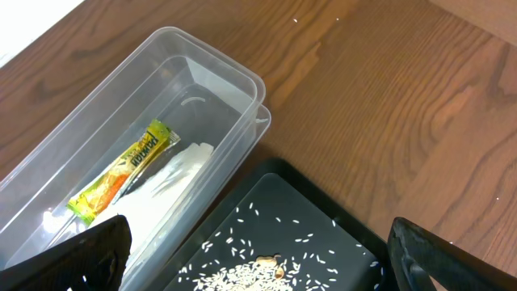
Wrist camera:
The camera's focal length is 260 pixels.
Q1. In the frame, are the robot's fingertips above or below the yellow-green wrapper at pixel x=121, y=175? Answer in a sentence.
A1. The robot's fingertips appear below the yellow-green wrapper at pixel x=121, y=175 in the frame.

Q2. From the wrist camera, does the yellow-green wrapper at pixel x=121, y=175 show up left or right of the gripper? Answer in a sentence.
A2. To center on the yellow-green wrapper at pixel x=121, y=175, the arm must translate left.

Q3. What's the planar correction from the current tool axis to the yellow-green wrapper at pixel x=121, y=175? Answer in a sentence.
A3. In the end effector's frame, pointing the fingers straight at the yellow-green wrapper at pixel x=121, y=175 calls for a shift of 15.1cm left and 8.1cm down.

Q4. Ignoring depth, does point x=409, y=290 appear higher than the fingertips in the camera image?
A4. No.

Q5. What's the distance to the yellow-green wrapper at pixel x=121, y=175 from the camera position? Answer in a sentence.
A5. Relative to the camera, the yellow-green wrapper at pixel x=121, y=175 sits at a depth of 29.0cm.

